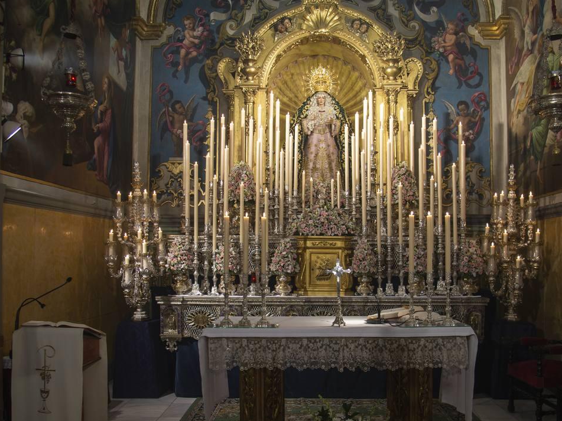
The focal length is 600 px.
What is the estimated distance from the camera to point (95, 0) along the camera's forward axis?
26.9 feet

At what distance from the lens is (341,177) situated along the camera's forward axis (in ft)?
28.5

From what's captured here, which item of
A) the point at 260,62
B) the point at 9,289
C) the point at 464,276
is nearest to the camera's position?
the point at 9,289

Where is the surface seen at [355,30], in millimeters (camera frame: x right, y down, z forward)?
(1130, -2725, 9169)

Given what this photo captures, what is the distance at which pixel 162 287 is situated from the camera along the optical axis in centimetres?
832

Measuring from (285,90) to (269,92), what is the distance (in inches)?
19.4

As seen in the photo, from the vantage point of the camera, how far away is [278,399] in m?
5.53

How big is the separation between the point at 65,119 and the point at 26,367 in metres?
2.64

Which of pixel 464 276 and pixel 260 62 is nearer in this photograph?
pixel 464 276

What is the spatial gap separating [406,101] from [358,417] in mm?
5759

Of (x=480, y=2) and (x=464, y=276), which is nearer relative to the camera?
(x=464, y=276)

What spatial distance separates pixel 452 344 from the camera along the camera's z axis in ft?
16.8

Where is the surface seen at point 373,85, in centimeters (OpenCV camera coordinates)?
(141, -190, 914)

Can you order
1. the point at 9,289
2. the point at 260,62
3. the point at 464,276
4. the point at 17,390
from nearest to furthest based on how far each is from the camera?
the point at 17,390 → the point at 9,289 → the point at 464,276 → the point at 260,62

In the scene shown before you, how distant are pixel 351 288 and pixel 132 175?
12.3 feet

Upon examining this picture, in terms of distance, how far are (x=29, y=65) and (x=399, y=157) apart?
503 centimetres

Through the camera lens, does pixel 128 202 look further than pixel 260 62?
No

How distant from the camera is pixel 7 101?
6.09m

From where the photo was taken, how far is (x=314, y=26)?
9.12m

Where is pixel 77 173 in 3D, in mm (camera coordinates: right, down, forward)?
(-2511, -449, 7567)

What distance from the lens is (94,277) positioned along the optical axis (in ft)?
26.2

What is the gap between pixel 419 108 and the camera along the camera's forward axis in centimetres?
935

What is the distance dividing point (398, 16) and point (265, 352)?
638 centimetres
